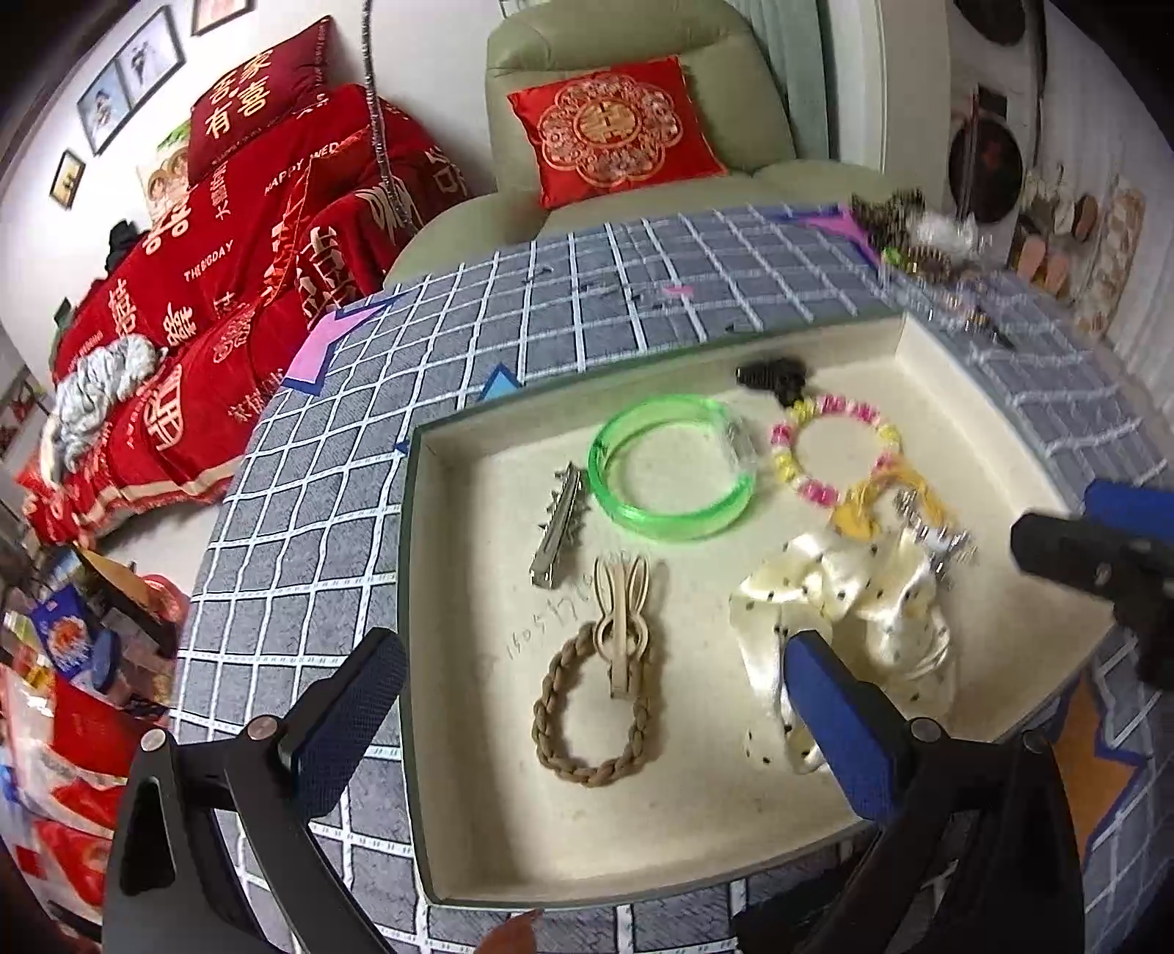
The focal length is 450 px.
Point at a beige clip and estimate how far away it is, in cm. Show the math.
Position in the image: (621, 630)
Edges: (593, 628), (646, 628)
Size in pixels = 646 - 593 = 53 px
Physical size ≈ 1.9 cm
Distance = focal length * physical size / size in pixels = 450 * 1.9 / 53 = 16.1 cm
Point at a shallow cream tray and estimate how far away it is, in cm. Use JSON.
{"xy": [503, 833], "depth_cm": 13.0}
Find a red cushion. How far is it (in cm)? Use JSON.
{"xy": [621, 127], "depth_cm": 71.5}
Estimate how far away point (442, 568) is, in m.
0.194
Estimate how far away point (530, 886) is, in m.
0.116
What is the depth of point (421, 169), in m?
1.000
